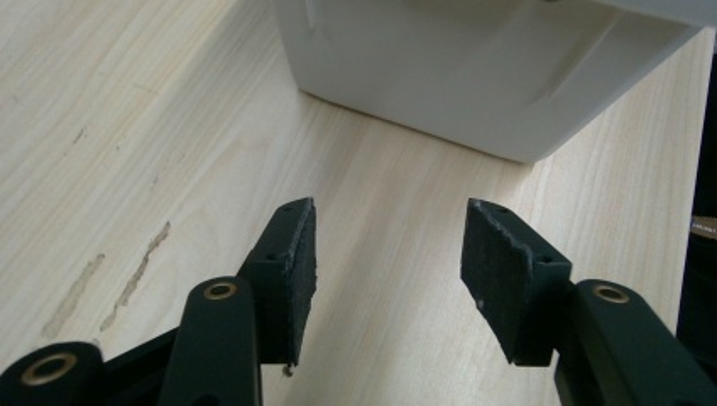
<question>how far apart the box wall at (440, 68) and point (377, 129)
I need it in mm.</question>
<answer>71 mm.</answer>
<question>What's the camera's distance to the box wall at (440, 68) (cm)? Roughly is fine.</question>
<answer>16 cm.</answer>
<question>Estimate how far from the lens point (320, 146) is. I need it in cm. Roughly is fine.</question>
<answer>22 cm.</answer>
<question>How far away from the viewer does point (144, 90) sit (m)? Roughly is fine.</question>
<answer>0.23 m.</answer>
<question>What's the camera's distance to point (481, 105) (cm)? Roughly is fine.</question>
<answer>17 cm.</answer>
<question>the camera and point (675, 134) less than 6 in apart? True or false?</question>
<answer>False.</answer>
